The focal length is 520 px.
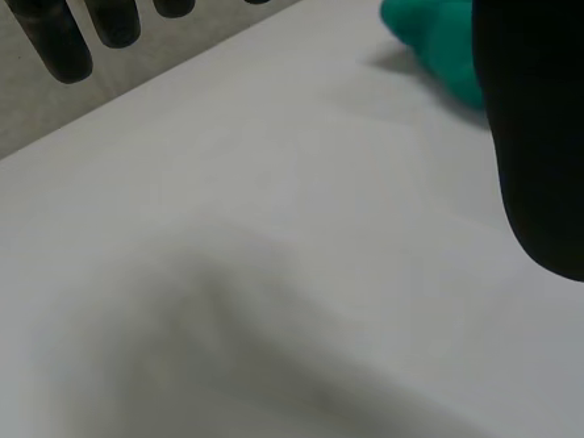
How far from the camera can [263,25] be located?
2.251 feet

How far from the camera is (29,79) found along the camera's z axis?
0.542 meters

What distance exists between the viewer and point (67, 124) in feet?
1.871

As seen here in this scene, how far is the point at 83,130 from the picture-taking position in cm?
53.2

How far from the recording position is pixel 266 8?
28.54 inches

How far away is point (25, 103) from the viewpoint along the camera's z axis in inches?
21.56
